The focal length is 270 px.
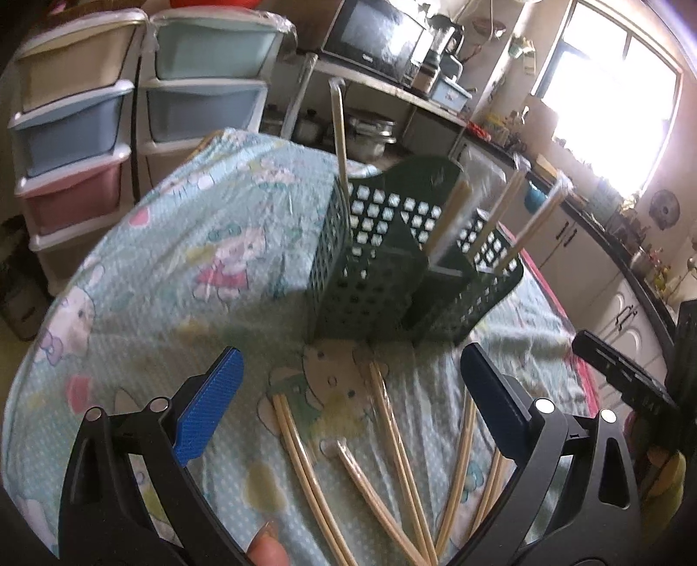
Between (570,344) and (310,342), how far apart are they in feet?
1.451

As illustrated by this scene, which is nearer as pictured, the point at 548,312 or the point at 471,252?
the point at 471,252

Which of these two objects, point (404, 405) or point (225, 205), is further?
point (225, 205)

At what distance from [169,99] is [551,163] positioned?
2.093m

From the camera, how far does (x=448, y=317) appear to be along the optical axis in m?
0.237

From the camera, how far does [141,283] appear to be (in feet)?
0.633

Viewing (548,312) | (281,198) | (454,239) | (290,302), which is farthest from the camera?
(548,312)

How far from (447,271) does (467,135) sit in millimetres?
1518

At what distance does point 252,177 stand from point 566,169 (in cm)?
201.7

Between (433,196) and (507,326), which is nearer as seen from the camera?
(433,196)

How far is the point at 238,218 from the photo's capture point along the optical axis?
0.303m

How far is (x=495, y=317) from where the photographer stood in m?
0.338

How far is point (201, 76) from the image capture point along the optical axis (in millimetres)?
406

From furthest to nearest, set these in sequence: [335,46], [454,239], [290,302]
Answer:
[335,46] → [290,302] → [454,239]

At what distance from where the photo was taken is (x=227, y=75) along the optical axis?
1.474 feet

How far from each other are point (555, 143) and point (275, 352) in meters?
2.132

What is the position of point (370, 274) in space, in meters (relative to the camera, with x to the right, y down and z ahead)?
(0.016, -0.002, 0.180)

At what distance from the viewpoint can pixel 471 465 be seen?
174 millimetres

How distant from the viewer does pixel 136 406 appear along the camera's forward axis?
0.409 ft

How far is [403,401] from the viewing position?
0.207m

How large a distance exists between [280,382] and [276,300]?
81 millimetres

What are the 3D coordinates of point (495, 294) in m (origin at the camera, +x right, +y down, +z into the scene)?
(0.136, 0.015, 0.223)

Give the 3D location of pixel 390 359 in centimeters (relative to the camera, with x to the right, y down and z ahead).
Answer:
(3.9, 7.5, 23.5)
